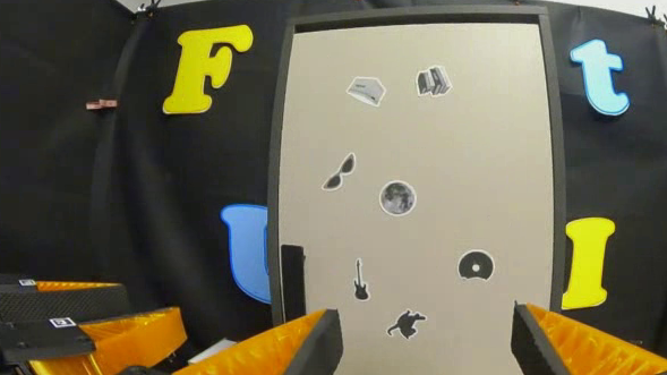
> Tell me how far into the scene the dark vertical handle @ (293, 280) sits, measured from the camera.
44.5 cm
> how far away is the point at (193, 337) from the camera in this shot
94.9 cm
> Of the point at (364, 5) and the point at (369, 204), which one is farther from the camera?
The point at (364, 5)
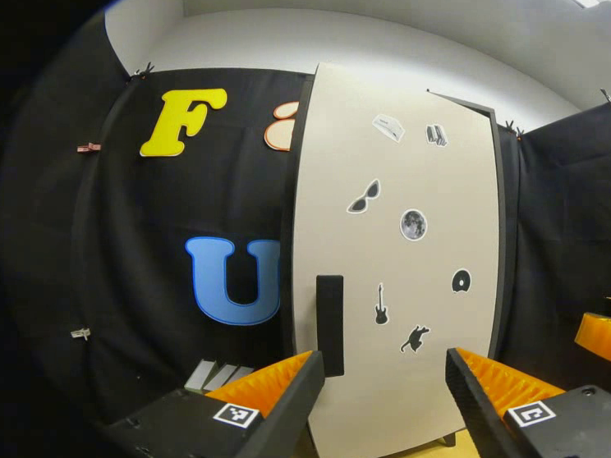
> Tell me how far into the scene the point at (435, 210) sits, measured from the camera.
36.4 cm
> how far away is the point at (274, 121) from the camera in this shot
89.1 cm
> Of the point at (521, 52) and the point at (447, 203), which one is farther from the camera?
The point at (521, 52)
